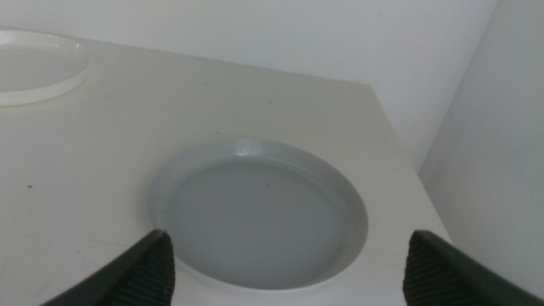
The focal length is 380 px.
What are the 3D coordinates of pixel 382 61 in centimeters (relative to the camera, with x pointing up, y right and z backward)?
(14.6, 17.7, -62.3)

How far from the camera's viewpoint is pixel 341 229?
33.7 centimetres

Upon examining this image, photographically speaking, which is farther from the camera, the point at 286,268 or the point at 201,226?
the point at 201,226

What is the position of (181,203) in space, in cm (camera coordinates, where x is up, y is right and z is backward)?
(-4.5, -7.9, -33.3)

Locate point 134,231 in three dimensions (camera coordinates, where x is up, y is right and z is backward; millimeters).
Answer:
(-62, -108, -303)

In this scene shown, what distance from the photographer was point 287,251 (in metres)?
0.309

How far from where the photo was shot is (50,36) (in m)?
0.551

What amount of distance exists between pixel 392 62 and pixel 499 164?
0.724 feet

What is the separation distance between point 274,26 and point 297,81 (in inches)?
3.51

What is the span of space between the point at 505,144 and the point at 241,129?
1.176ft

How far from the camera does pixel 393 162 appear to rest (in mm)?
449

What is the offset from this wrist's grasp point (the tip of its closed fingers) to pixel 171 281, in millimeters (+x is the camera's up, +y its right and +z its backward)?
(-7, -36, 5)

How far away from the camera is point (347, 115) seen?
0.537m

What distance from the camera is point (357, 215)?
343 mm

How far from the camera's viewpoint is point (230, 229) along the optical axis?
317 millimetres

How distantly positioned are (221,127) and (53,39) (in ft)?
0.985

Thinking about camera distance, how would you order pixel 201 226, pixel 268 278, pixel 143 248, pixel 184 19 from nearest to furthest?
1. pixel 143 248
2. pixel 268 278
3. pixel 201 226
4. pixel 184 19

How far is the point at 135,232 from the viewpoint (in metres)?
0.302

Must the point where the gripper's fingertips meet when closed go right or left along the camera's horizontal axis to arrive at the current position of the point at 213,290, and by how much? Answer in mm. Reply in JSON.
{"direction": "left", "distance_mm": 47}

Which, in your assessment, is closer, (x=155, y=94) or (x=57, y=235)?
(x=57, y=235)

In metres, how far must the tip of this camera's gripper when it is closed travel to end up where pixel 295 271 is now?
0.184

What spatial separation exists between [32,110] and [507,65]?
0.603 meters

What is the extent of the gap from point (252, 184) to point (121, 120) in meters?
0.174

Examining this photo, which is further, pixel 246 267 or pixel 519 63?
pixel 519 63

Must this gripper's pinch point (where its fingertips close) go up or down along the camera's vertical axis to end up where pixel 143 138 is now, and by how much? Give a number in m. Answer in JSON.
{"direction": "up", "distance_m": 0.047}

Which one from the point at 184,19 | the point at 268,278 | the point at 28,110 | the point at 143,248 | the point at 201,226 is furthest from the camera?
the point at 184,19

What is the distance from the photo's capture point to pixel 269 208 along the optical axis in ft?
1.135
